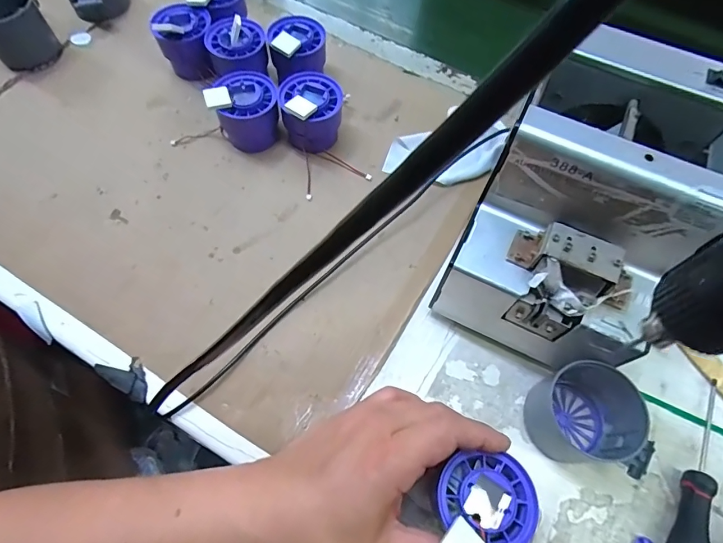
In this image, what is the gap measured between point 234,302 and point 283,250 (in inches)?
2.36

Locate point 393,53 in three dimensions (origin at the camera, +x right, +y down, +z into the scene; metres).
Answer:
(0.037, -0.247, 0.476)

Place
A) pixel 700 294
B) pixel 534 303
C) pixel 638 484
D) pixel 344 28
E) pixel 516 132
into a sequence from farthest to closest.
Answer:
pixel 344 28 > pixel 638 484 > pixel 534 303 > pixel 516 132 > pixel 700 294

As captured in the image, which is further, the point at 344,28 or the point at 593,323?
the point at 344,28

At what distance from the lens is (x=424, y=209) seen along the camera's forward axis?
378 millimetres

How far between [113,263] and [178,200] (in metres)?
0.077

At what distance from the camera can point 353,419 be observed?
26.0 centimetres

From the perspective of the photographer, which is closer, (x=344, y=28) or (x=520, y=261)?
(x=520, y=261)

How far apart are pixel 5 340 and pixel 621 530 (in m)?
0.806

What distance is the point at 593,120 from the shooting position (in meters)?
0.294

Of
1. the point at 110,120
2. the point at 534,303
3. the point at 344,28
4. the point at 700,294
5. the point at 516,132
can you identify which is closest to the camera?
the point at 700,294

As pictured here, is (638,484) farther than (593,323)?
Yes

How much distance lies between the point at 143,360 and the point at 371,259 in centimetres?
19.0

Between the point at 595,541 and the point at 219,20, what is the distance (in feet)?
1.751

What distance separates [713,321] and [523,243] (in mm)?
130

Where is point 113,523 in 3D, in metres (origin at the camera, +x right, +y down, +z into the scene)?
(-0.131, 0.134, 0.222)

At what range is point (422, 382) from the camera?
312mm

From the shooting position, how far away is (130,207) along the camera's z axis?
0.366 meters

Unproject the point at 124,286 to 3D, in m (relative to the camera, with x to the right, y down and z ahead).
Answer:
(-0.188, 0.012, 0.332)

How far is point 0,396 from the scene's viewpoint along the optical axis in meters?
0.567

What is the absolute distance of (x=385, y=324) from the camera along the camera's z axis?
32.8 cm

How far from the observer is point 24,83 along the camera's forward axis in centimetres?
42.8

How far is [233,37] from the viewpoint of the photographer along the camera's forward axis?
400 millimetres
